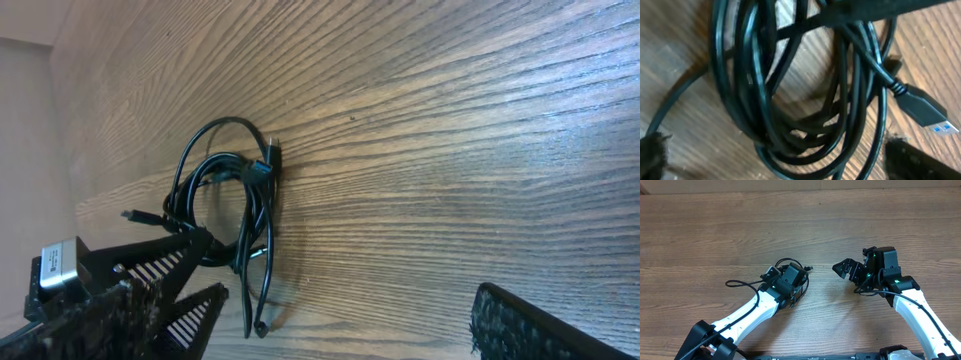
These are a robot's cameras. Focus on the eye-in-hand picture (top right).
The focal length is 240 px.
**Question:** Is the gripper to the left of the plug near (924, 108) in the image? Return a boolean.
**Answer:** true

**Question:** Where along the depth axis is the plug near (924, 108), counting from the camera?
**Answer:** 16.1 cm

